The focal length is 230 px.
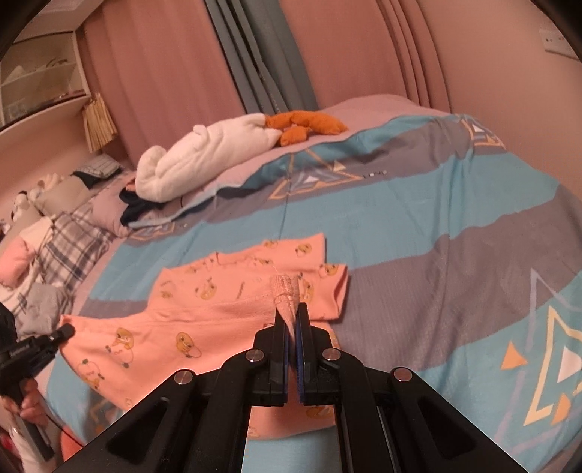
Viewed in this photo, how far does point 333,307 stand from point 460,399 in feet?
0.554

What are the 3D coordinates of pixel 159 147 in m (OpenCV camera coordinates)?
(-0.518, -0.358, 0.762)

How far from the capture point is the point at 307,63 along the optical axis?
107.1 cm

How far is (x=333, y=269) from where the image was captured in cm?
27.8

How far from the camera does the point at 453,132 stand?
18.36 inches

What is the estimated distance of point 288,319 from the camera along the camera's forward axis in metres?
0.102

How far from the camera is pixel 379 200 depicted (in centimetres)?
42.0

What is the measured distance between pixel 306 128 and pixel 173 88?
42.65 inches

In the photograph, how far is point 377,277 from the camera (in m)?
0.277

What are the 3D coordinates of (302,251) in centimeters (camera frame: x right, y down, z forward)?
(1.7, 2.4, 35.7)

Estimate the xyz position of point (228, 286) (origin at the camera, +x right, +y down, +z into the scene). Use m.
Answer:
(-0.099, 0.078, 0.350)

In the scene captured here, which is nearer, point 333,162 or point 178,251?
point 178,251

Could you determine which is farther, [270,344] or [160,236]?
[160,236]

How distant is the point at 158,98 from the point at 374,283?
1.688 metres

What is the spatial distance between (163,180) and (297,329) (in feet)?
2.483

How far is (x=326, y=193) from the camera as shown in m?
0.518

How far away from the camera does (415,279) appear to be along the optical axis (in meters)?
0.249

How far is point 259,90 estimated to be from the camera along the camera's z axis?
1170 millimetres

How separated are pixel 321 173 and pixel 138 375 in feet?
1.959

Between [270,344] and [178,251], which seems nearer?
[270,344]

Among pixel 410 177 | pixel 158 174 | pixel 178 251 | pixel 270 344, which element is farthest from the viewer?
pixel 158 174

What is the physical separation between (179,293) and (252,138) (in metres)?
0.577

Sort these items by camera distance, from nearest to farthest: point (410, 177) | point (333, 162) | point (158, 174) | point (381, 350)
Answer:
point (381, 350) → point (410, 177) → point (333, 162) → point (158, 174)
